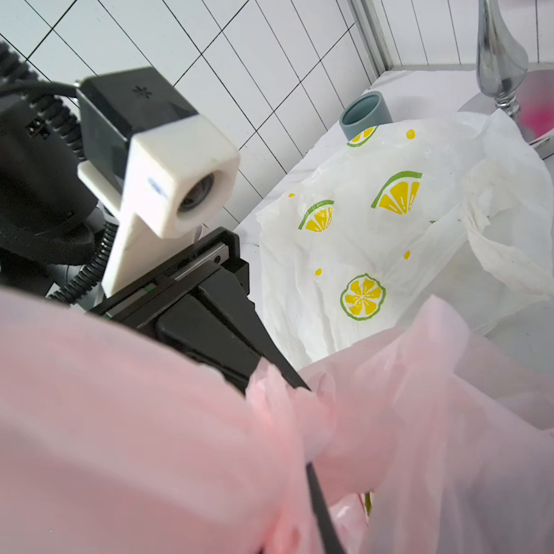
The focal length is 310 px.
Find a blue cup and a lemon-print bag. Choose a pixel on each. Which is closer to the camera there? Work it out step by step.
Blue cup: pixel (366, 114), depth ≈ 53.8 cm
Lemon-print bag: pixel (422, 214), depth ≈ 40.6 cm
Compare the depths: 40.6 < 53.8
Answer: lemon-print bag
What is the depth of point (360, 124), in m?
0.502
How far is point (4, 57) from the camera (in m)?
0.108
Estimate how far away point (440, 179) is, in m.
0.397
